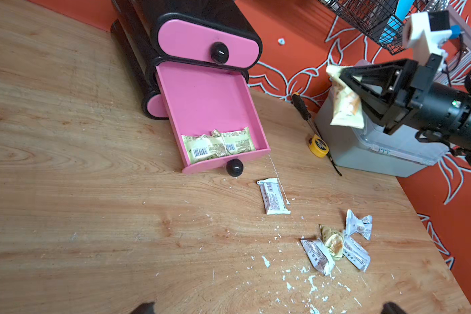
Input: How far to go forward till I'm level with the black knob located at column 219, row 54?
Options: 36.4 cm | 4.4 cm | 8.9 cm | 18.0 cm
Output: 36.4 cm
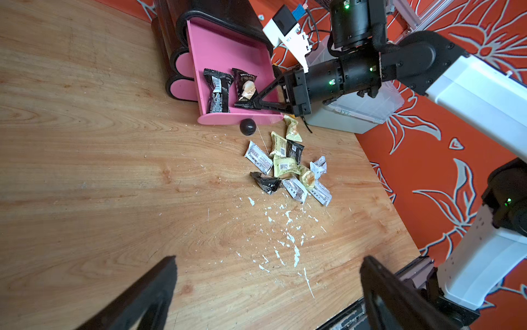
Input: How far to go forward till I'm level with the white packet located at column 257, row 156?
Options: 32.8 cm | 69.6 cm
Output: 32.8 cm
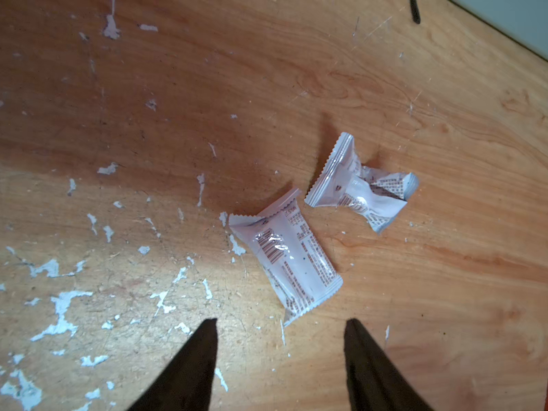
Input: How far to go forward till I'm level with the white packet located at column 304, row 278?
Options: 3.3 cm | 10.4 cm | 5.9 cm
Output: 5.9 cm
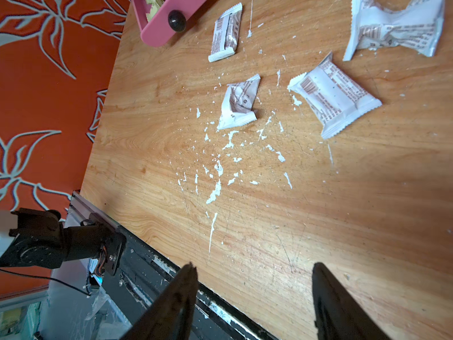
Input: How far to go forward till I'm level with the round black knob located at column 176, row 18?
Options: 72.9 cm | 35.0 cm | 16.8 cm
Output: 35.0 cm
